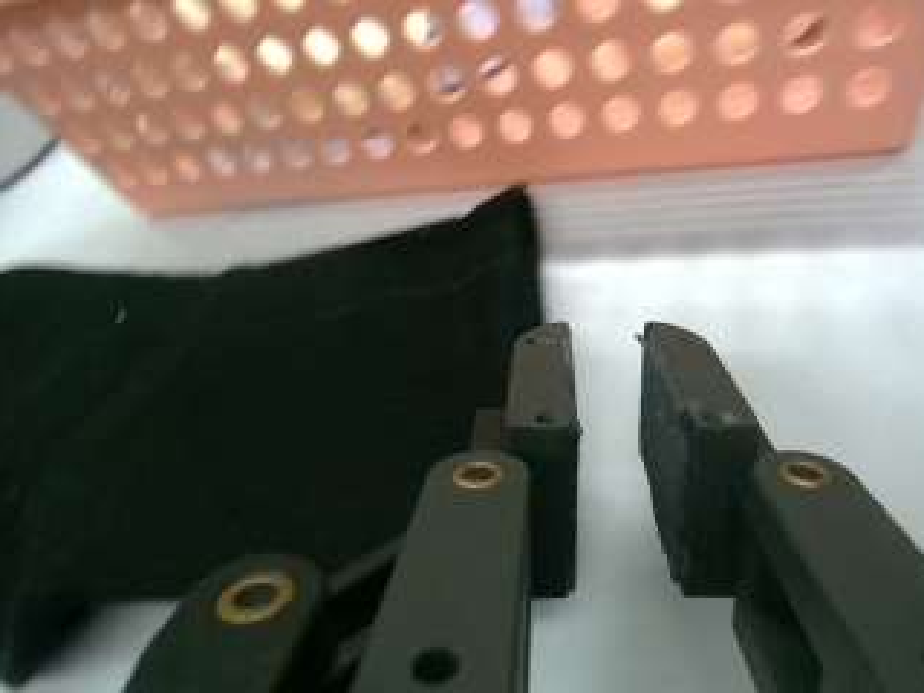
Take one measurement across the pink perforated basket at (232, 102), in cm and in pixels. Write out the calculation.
Physical span: about 26.3 cm
Edge pixels: (27, 106), (919, 106)
Span in the image = 919 - 27 = 892 px
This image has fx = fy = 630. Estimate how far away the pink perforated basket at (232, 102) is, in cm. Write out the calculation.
Distance from the camera = focal length * physical span / span in the image = 630 * 26.3 / 892 = 18.6 cm
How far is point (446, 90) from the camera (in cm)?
17.0
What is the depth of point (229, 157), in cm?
20.4
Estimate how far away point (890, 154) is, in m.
0.163
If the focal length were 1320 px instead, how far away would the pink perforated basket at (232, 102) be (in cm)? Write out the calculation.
Distance from the camera = focal length * physical span / span in the image = 1320 * 26.3 / 892 = 38.9 cm
